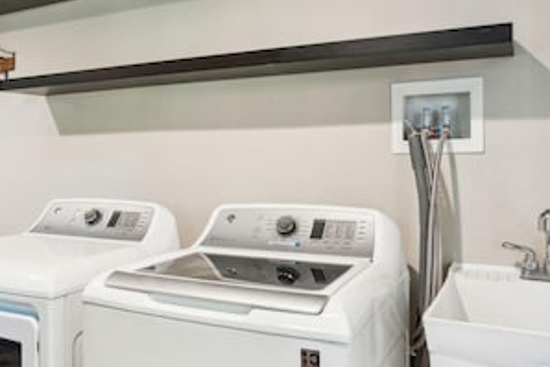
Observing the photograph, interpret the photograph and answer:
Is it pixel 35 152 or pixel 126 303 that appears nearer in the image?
pixel 126 303

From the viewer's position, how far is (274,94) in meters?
2.18

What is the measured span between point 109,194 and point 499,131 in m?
1.47

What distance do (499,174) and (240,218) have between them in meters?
0.77

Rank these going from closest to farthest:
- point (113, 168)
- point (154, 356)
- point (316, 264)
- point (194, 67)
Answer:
point (154, 356)
point (316, 264)
point (194, 67)
point (113, 168)

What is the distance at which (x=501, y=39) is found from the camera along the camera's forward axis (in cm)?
165

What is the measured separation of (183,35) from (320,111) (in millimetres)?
630

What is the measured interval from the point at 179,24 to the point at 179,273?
115 cm

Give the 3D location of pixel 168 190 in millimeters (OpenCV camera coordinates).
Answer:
(-419, 28, 2386)

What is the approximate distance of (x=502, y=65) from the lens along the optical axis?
1.87m

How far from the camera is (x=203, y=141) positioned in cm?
231

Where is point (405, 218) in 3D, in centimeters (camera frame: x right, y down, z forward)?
(39, 11, 201)

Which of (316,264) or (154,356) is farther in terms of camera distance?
(316,264)

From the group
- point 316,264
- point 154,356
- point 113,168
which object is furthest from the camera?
point 113,168

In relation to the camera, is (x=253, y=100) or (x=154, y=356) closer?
(x=154, y=356)

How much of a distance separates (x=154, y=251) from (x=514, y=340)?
115cm

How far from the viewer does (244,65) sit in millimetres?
1977

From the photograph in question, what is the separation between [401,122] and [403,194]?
0.74 feet

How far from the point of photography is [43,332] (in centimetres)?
155

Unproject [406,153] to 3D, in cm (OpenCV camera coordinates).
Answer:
(40, -9, 200)

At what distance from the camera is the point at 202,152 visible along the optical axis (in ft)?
7.61

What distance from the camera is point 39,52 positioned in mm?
2675

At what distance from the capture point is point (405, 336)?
73.1 inches
